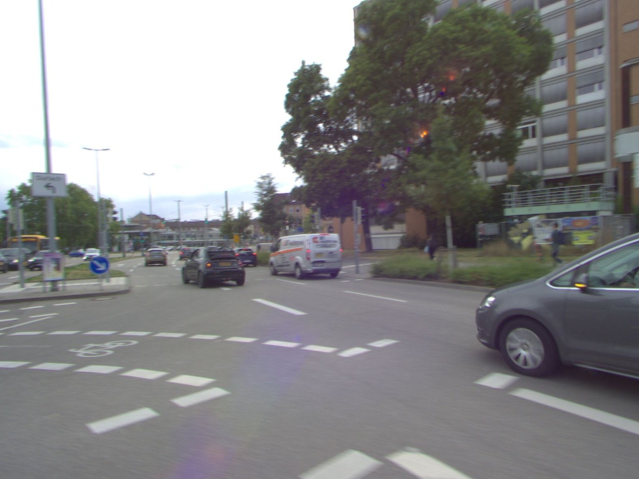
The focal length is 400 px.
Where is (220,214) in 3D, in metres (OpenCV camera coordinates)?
(-15.59, -3.76, 63.46)

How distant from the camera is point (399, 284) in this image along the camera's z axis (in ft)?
48.1

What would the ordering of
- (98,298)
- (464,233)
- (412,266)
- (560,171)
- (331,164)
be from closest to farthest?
(98,298)
(412,266)
(331,164)
(464,233)
(560,171)

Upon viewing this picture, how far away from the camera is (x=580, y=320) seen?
3898mm

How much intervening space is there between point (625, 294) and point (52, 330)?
8770mm

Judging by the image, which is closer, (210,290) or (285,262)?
(210,290)

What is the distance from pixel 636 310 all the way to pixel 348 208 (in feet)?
86.5

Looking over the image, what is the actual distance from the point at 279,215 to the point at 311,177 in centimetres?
419

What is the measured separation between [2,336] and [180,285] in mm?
8738

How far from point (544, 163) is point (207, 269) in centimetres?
4473

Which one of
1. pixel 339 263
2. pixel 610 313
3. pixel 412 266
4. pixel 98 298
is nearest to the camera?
pixel 610 313

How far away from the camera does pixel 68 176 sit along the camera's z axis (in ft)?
45.9

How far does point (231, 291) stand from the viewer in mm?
13715

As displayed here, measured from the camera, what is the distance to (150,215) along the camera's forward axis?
67.6 metres

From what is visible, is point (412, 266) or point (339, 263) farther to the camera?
point (339, 263)

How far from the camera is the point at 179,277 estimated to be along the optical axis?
20216 millimetres

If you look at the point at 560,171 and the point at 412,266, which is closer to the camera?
the point at 412,266

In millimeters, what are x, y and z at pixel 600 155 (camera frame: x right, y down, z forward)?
(30395, -8787, 41693)

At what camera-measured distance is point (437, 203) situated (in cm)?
1383

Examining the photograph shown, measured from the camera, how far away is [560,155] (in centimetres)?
4450

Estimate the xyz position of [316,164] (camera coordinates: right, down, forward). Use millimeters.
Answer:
(-212, -5196, 28805)

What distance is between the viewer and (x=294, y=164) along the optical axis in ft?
107

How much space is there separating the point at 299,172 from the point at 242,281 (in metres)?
19.9
